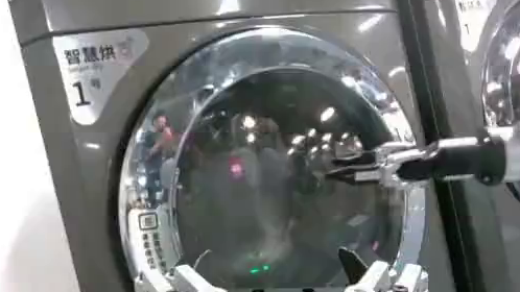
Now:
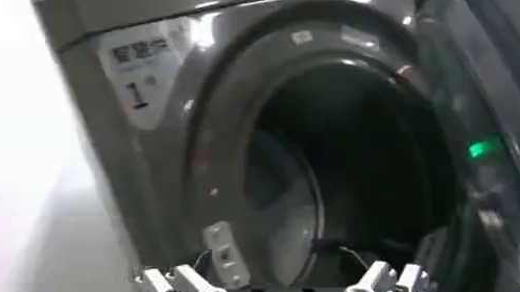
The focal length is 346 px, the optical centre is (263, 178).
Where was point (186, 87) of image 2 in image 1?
[126, 91]
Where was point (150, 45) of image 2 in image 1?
[99, 51]
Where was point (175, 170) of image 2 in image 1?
[105, 163]
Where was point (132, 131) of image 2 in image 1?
[73, 126]
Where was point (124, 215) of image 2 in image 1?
[60, 193]
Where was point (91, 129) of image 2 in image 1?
[41, 117]
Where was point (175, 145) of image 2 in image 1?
[109, 141]
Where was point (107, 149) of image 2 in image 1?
[51, 136]
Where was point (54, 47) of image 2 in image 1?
[20, 41]
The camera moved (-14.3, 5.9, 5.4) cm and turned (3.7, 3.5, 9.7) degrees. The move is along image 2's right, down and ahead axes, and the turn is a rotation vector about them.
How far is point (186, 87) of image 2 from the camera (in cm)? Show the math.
In image 1: (126, 91)
Lens distortion: small
Without the rotation = (126, 91) rotated by (-3.7, -3.5, -9.7) degrees = (92, 139)
Disparity in x = 92 - 186 = -94 px
Pixels from centre = 92 - 263 = -171 px
Depth = (focal length × move right - pixels from centre × move ahead) / disparity = (346 × (-14.3) - (-171) × 5.4) / (-94) = (-4947.8 - (-923.4)) / (-94) = -4024.4 / (-94) = 42.8 cm
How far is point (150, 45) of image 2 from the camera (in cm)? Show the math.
In image 1: (99, 51)
Lens distortion: small
Without the rotation = (99, 51) rotated by (-3.7, -3.5, -9.7) degrees = (58, 103)
Disparity in x = 58 - 150 = -92 px
Pixels from centre = 58 - 263 = -205 px
Depth = (focal length × move right - pixels from centre × move ahead) / disparity = (346 × (-14.3) - (-205) × 5.4) / (-92) = (-4947.8 - (-1107)) / (-92) = -3840.8 / (-92) = 41.7 cm
